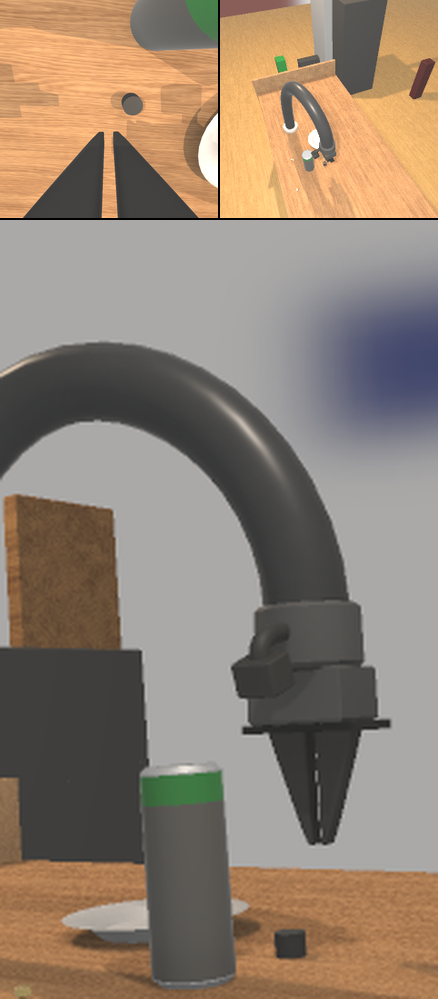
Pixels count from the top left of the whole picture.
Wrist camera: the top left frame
est. distance the can located at (175, 24) to the cap located at (132, 104): 0.10 meters.
the can located at (175, 24) distance from lens: 0.07 meters.
closest to lens, pixel (169, 16) or the cap located at (132, 104): Pixel (169, 16).
pixel (194, 198) vs pixel (119, 83) farther: Pixel (194, 198).
